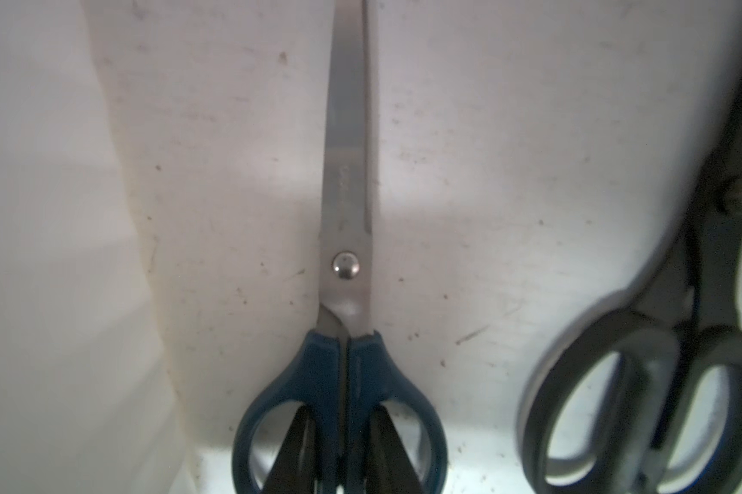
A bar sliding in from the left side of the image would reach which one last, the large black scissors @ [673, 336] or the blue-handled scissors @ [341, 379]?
The large black scissors.
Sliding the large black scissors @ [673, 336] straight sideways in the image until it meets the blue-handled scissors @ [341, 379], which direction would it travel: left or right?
Left.
